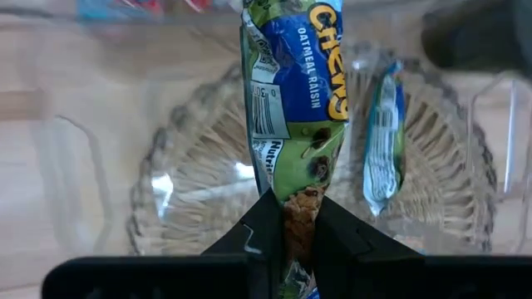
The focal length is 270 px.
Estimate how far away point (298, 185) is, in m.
0.085
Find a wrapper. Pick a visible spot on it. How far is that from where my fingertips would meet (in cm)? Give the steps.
Where the fingertips would meet: at (293, 199), depth ≈ 11.0 cm
Wrapper: at (296, 99), depth ≈ 8.4 cm
Forward = object depth - fingertip depth = 8.4 - 11.0 = -2.6 cm
Right of the fingertips ≈ -0.1 cm
Down from the fingertips ≈ -3.5 cm
Distance = √(forward² + right² + down²) = √((-2.6)² + (-0.1)² + (-3.5)²) = 4.4 cm
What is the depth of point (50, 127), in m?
0.218
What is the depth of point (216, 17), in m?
0.222
